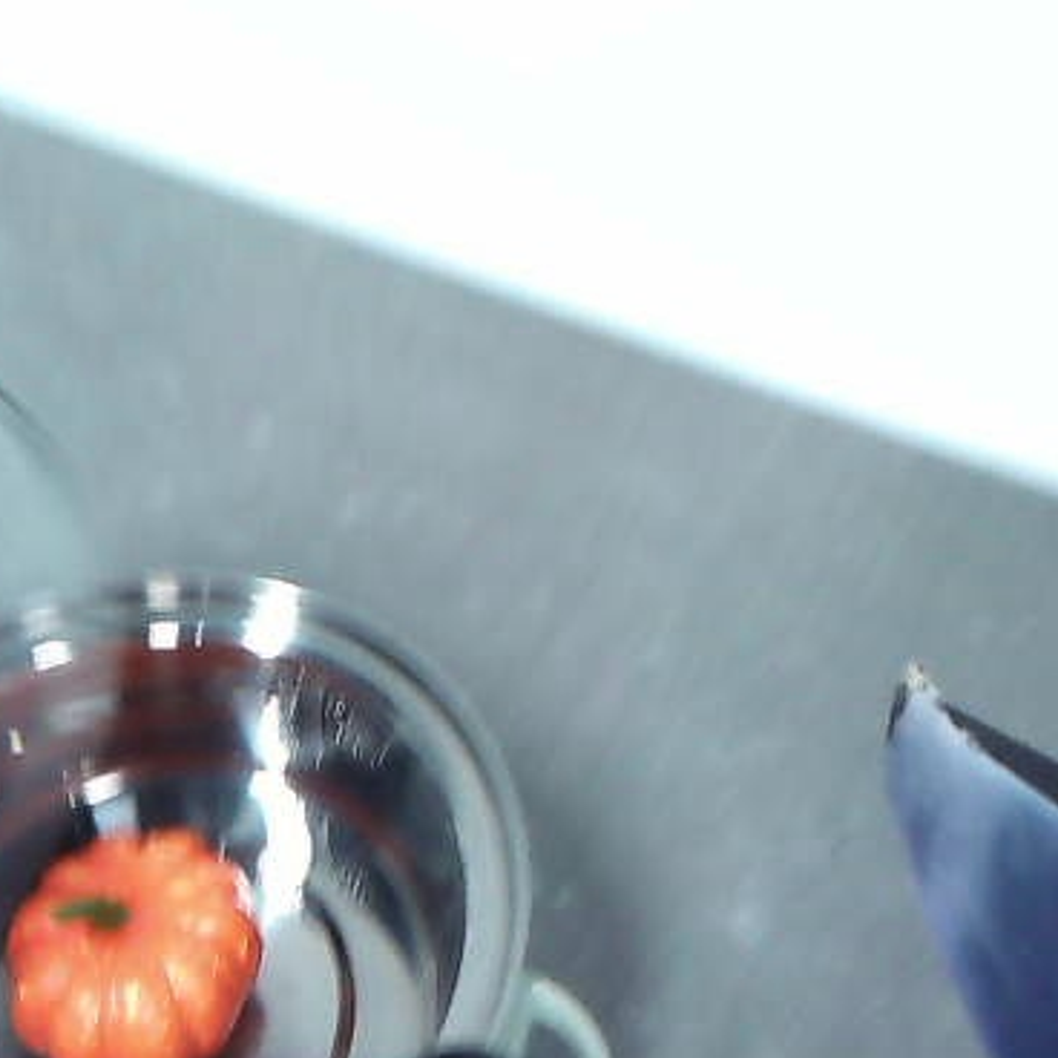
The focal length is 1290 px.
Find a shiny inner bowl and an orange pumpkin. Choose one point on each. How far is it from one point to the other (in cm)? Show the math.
Shiny inner bowl: at (234, 714), depth ~ 47.8 cm
Orange pumpkin: at (133, 944), depth ~ 40.5 cm
Offset in the image plane ~ 6.1 cm
Depth offset = 47.8 - 40.5 = 7.3 cm
Distance = sqrt(offset in the image plane**2 + depth offset**2) = sqrt(6.1**2 + 7.3**2) = 9.5 cm
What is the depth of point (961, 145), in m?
0.65
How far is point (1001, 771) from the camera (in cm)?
10.9
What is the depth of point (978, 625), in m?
0.65
